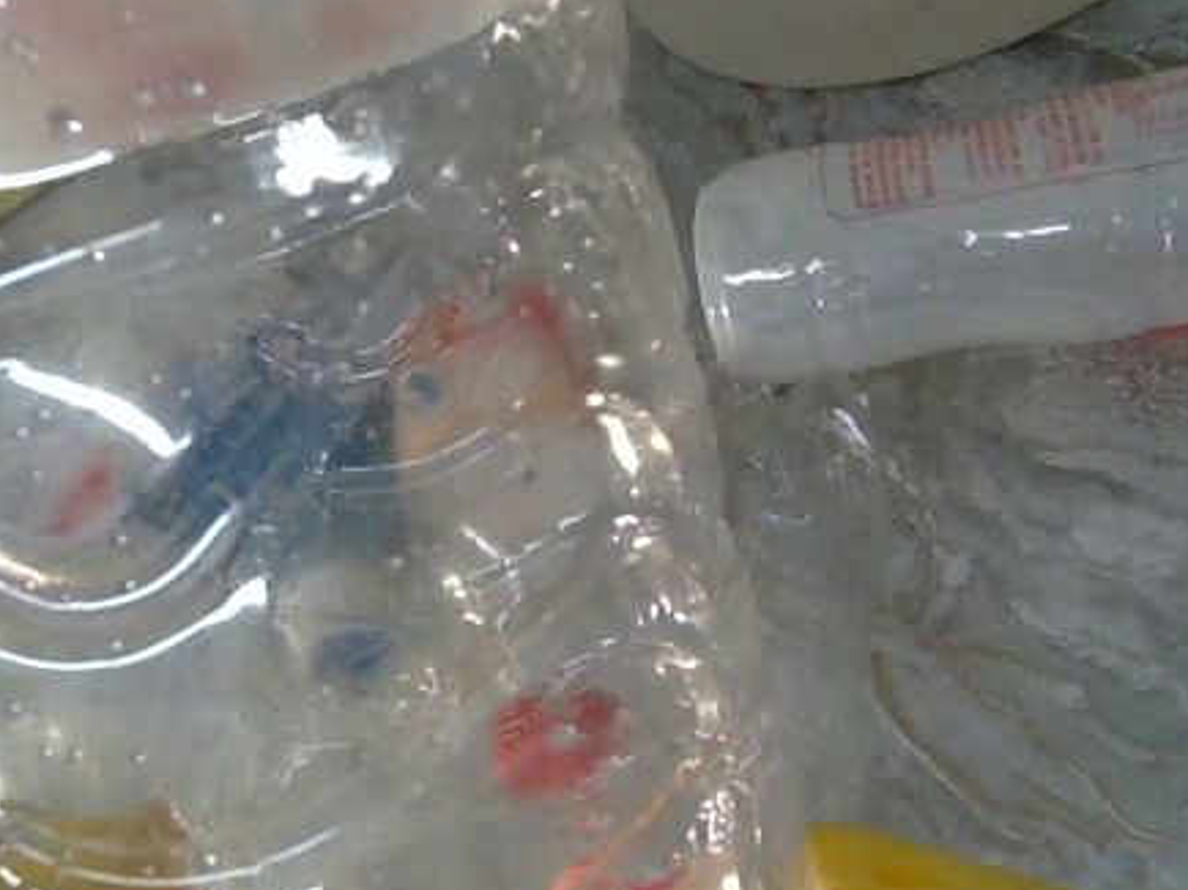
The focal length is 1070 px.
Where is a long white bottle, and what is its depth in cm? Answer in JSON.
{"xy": [1172, 198], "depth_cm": 20.6}
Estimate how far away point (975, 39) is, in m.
0.293
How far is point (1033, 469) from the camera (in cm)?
25.1
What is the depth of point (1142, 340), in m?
0.248
